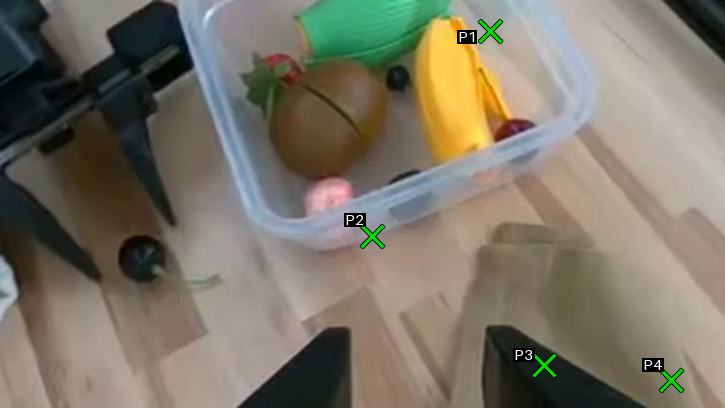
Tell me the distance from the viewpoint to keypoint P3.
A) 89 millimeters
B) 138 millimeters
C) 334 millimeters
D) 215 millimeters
A) 89 millimeters
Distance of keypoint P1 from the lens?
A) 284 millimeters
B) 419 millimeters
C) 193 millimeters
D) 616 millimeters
B) 419 millimeters
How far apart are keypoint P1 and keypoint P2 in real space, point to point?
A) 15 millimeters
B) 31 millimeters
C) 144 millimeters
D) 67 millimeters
C) 144 millimeters
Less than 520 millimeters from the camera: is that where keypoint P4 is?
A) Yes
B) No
A) Yes
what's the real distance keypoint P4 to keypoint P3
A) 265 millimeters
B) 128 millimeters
A) 265 millimeters
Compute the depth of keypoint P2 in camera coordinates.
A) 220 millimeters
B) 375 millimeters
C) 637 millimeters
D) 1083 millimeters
B) 375 millimeters
